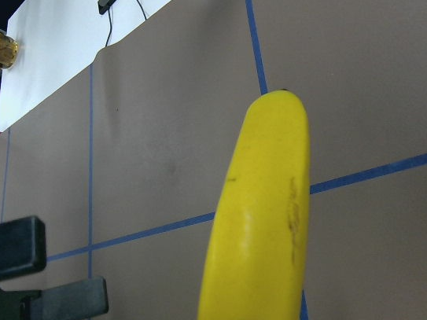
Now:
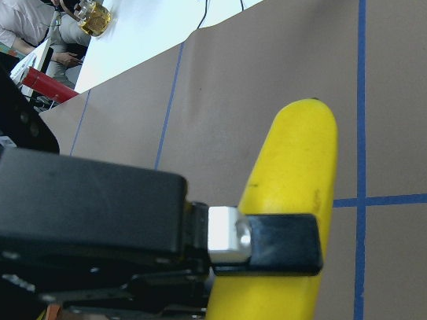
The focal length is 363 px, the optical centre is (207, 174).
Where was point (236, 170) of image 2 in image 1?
[166, 186]
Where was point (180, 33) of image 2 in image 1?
[90, 52]
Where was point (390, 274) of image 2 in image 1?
[321, 262]
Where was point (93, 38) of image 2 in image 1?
[4, 70]
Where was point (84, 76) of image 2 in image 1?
[3, 112]
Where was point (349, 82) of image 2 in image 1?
[252, 82]
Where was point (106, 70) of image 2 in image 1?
[25, 102]
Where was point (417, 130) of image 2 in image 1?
[318, 118]
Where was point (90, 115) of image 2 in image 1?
[15, 154]
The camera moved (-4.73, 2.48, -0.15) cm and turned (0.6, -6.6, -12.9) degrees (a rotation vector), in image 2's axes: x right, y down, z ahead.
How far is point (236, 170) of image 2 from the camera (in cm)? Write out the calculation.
In image 1: (166, 186)
Lens distortion: small
Without the rotation = (166, 186) rotated by (-0.6, 6.6, 12.9) degrees = (206, 185)
Shift in x = 206 - 236 = -30 px
Pixels from centre = 206 - 207 = -1 px
Depth = (focal length × move right - pixels from centre × move ahead) / shift = (363 × (-4.73) - (-1) × (-0.15)) / (-30) = (-1716.99 - 0.15) / (-30) = -1717.14 / (-30) = 57.2 cm
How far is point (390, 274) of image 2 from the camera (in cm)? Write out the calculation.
In image 1: (321, 262)
Lens distortion: small
Without the rotation = (321, 262) rotated by (-0.6, 6.6, 12.9) degrees = (344, 299)
Shift in x = 344 - 390 = -46 px
Pixels from centre = 344 - 207 = 137 px
Depth = (focal length × move right - pixels from centre × move ahead) / shift = (363 × (-4.73) - 137 × (-0.15)) / (-46) = (-1716.99 - (-20.55)) / (-46) = -1696.44 / (-46) = 36.9 cm
